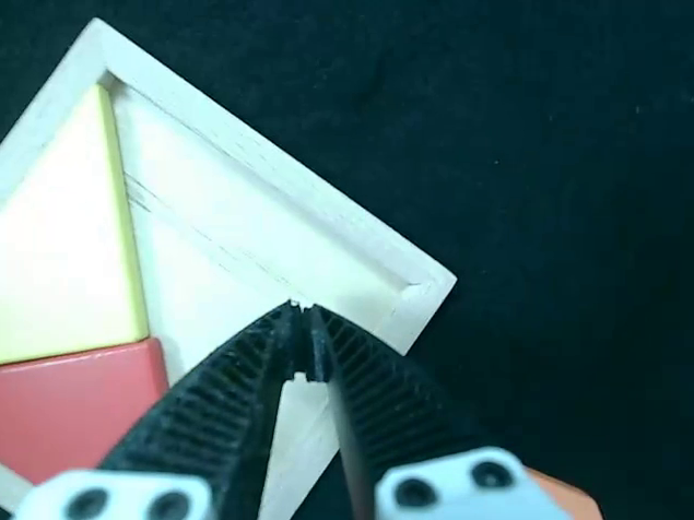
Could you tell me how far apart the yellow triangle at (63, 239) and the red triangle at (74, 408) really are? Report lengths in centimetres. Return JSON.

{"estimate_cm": 4.5}

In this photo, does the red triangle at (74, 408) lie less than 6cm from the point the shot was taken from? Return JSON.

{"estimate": false}

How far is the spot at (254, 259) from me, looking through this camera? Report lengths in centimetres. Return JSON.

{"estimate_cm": 14.0}

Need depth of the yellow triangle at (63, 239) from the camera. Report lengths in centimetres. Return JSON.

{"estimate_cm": 13.3}

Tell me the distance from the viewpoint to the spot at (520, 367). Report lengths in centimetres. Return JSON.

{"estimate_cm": 14.7}

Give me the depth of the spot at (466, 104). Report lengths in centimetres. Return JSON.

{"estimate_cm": 14.3}

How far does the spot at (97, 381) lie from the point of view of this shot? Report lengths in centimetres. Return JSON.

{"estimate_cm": 13.3}

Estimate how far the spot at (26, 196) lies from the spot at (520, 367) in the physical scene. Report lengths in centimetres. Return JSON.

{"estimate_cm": 14.6}

